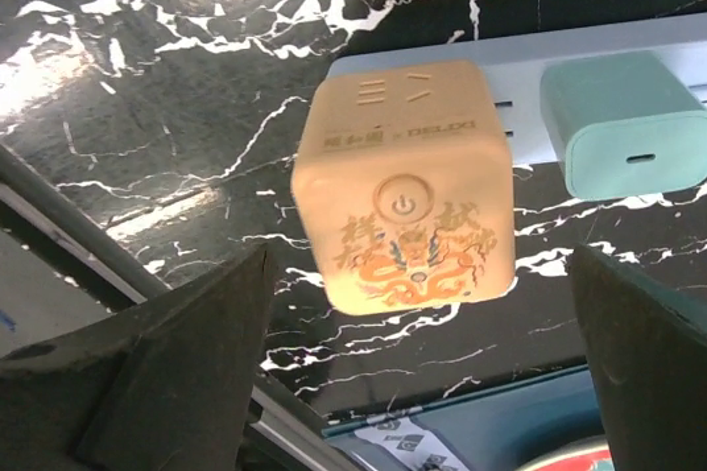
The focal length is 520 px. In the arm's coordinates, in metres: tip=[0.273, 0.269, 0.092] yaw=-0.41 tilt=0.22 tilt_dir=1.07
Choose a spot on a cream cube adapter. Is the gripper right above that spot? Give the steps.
Cream cube adapter: at (402, 174)
Spot straight below the gripper: (421, 248)
Error right in the picture ≈ -0.004 m
Error up in the picture ≈ 0.030 m
Picture right, in the arm's axes = (cos(yaw), sin(yaw)) = (cos(-0.41), sin(-0.41)) = (0.917, -0.399)
Picture up, in the arm's axes = (-sin(yaw), cos(yaw)) = (0.399, 0.917)
Move = error right × picture right + error up × picture up = -0.004 × (0.917, -0.399) + 0.030 × (0.399, 0.917) = (0.008, 0.029) m
Target = tip + move = (0.273, 0.269) + (0.008, 0.029) = (0.281, 0.298) m
Length of the move = √(0.008² + 0.029²) = 0.030 m
Lined up (within 0.02 m)? 0.030 ≥ 0.02, so no
